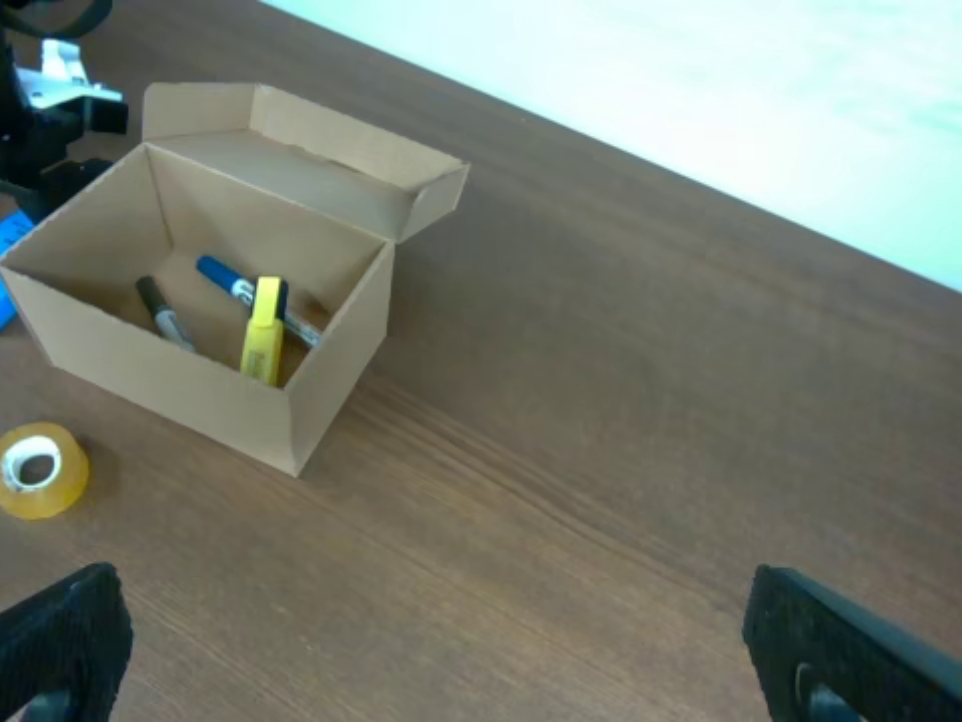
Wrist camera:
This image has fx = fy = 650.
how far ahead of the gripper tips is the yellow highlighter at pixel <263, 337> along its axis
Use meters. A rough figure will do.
0.34 m from the fingertips.
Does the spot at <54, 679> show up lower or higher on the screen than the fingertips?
In the frame, the spot at <54, 679> appears lower than the fingertips.
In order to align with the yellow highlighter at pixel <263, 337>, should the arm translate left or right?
Left, judging by the image.
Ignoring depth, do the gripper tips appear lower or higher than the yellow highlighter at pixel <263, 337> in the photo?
The gripper tips are lower in the photo.
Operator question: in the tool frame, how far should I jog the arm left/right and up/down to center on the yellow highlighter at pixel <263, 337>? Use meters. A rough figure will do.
Go 0.13 m left and 0.10 m down.
